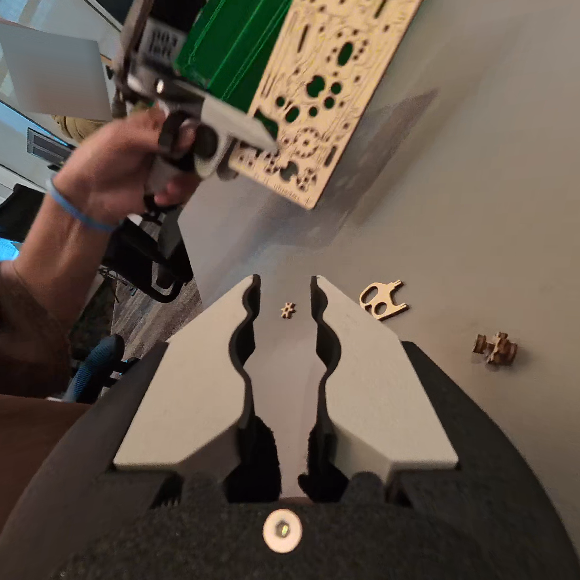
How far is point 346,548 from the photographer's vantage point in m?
0.045

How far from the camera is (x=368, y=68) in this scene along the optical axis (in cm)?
22.0

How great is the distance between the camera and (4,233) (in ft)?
3.490

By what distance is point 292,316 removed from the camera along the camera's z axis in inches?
10.75

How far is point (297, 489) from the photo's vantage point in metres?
0.189

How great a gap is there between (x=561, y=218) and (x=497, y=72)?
0.140 metres

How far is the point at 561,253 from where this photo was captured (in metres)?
0.150

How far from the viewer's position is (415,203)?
0.231m

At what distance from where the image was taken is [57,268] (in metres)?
0.344

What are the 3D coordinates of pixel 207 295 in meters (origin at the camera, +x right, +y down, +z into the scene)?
(-0.110, 0.009, 0.423)

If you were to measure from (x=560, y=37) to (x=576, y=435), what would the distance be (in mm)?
237

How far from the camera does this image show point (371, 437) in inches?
2.58

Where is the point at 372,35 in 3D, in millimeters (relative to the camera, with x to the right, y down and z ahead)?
(53, -163, 218)

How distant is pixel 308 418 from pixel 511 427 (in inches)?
4.58

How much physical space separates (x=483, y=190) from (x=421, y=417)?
0.581 feet

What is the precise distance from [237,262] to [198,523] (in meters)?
0.364

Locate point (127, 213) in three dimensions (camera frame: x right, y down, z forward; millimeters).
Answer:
(-168, -77, 335)

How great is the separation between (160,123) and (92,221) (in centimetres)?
12.1
